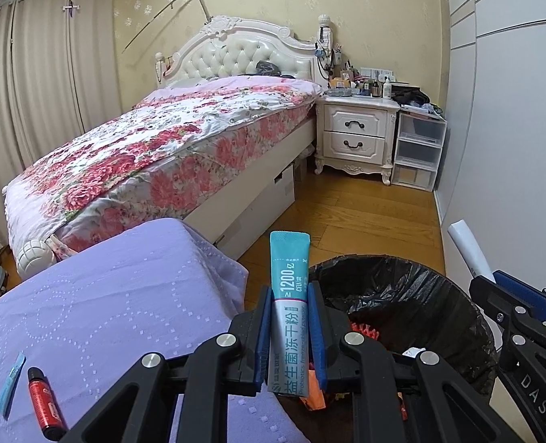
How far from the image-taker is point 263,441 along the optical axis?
97mm

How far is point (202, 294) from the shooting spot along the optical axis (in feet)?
0.632

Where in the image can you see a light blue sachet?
(10, 385)

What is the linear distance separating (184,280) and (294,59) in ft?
6.418

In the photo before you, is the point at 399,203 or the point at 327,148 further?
the point at 327,148

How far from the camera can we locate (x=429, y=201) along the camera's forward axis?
135.2 centimetres

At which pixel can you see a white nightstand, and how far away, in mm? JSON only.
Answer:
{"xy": [356, 137], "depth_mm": 1450}

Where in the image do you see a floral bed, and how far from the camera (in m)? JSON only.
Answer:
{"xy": [173, 149], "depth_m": 0.622}

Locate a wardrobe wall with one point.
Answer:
(528,121)

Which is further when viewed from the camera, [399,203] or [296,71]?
[296,71]

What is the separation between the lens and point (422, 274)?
0.893ft

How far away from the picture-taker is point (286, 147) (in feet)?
4.059

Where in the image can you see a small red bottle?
(45, 401)

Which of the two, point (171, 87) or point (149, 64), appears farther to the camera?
point (149, 64)

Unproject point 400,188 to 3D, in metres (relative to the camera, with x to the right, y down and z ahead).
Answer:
(0.860, -0.233, 1.509)

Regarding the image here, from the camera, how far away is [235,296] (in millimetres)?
309

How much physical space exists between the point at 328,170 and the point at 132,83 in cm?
269.9

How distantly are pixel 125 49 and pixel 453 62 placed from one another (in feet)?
10.640

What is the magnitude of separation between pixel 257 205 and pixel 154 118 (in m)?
0.697

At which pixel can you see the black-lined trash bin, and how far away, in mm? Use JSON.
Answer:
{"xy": [426, 287], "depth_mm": 263}

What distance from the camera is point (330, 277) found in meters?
0.303

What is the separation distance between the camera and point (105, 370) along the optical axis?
0.133m

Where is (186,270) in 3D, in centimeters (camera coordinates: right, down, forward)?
(-8.0, 4.5, 21.7)
